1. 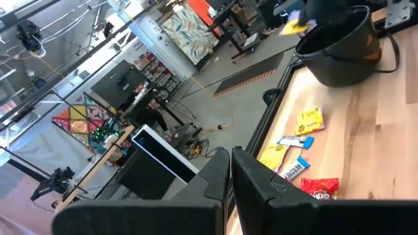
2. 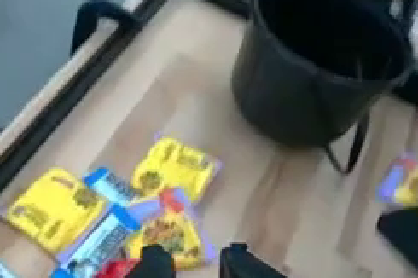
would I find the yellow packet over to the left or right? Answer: Left.
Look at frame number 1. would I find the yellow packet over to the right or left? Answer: Right.
